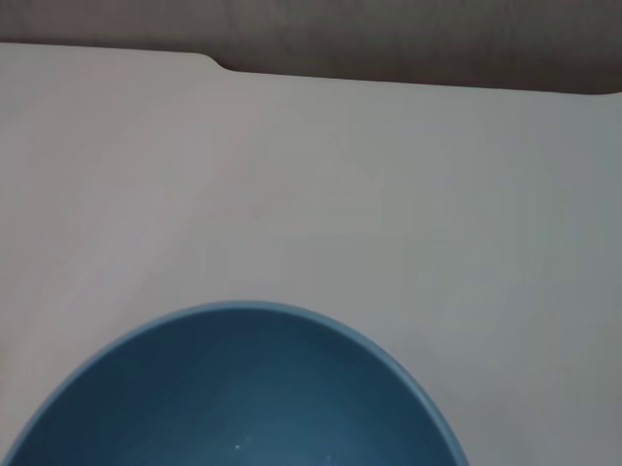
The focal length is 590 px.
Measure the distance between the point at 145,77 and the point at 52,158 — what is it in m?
0.12

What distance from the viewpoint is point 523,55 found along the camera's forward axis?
1.614 ft

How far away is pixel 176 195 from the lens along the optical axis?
17.66 inches

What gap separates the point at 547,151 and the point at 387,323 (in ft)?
0.58

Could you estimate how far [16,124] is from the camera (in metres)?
0.55

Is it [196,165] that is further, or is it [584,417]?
[196,165]

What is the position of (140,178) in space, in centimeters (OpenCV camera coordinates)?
(-14.1, -4.5, 47.1)

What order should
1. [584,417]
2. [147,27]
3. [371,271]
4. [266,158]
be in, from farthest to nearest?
[147,27], [266,158], [371,271], [584,417]

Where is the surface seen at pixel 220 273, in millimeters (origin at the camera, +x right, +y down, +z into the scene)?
(-65, 26, 390)

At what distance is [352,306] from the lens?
35.4cm

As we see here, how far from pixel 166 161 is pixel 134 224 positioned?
69 millimetres

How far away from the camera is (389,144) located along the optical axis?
0.45 m

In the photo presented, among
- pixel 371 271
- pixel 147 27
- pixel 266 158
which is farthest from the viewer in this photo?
pixel 147 27

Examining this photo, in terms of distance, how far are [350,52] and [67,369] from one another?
355 millimetres

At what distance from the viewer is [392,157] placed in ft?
1.43

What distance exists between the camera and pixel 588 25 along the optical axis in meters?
0.46

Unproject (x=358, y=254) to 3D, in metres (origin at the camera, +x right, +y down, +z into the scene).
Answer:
(0.026, 0.013, 0.379)

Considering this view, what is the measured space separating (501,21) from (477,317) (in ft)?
0.88

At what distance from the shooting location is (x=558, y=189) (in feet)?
1.27

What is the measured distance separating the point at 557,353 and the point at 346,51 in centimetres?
33.7

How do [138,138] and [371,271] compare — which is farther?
[138,138]

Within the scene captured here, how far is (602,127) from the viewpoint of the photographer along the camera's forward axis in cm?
41.7

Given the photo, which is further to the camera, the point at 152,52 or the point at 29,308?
the point at 152,52
